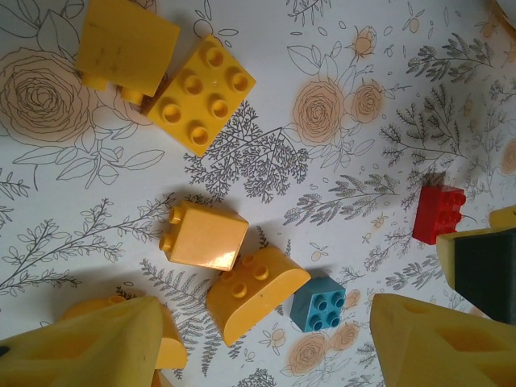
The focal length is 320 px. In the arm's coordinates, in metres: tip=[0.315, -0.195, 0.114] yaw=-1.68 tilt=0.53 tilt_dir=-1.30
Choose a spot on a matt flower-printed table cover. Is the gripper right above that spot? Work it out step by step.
Matt flower-printed table cover: at (380, 97)
Going straight down, the gripper lands at: (189, 224)
Error right in the image ≈ 0.147 m
Error up in the image ≈ 0.064 m
Image right, in the arm's axes = (cos(yaw), sin(yaw)) = (cos(-1.68), sin(-1.68)) = (-0.109, -0.994)
Image up, in the arm's axes = (-sin(yaw), cos(yaw)) = (0.994, -0.109)
Move = error right × image right + error up × image up = 0.147 × (-0.109, -0.994) + 0.064 × (0.994, -0.109) = (0.048, -0.153) m
New position = tip + move = (0.315, -0.195) + (0.048, -0.153) = (0.363, -0.348) m
Distance to move = √(0.048² + (-0.153)²) = 0.160 m
Lined up (within 0.02 m)? 0.160 ≥ 0.02, so no
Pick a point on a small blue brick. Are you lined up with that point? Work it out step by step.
Small blue brick: at (318, 304)
Going straight down, the gripper lands at: (189, 224)
Error right in the image ≈ 0.082 m
Error up in the image ≈ -0.073 m
Image right, in the arm's axes = (cos(yaw), sin(yaw)) = (cos(-1.68), sin(-1.68)) = (-0.109, -0.994)
Image up, in the arm's axes = (-sin(yaw), cos(yaw)) = (0.994, -0.109)
Move = error right × image right + error up × image up = 0.082 × (-0.109, -0.994) + (-0.073) × (0.994, -0.109) = (-0.082, -0.074) m
New position = tip + move = (0.315, -0.195) + (-0.082, -0.074) = (0.233, -0.269) m
Distance to move = √((-0.082)² + (-0.074)²) = 0.110 m
Lined up (within 0.02 m)? 0.110 ≥ 0.02, so no
